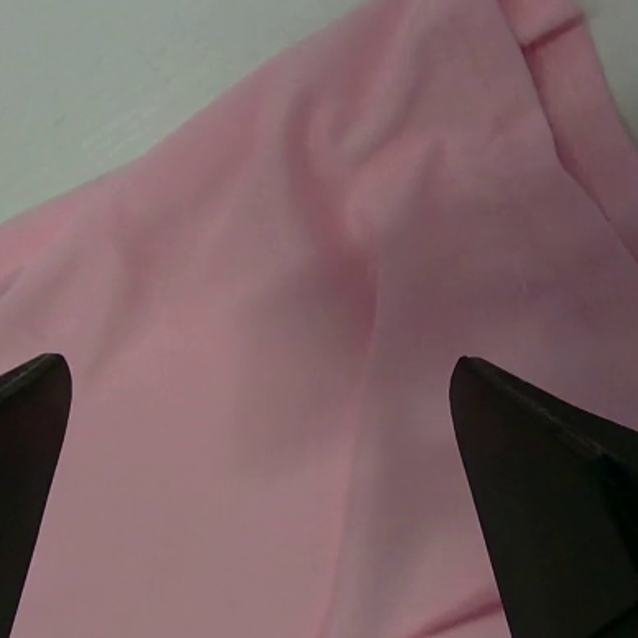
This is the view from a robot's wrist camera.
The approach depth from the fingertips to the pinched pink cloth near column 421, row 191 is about 7.2 cm.
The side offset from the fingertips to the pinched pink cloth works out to 5.5 cm to the right.
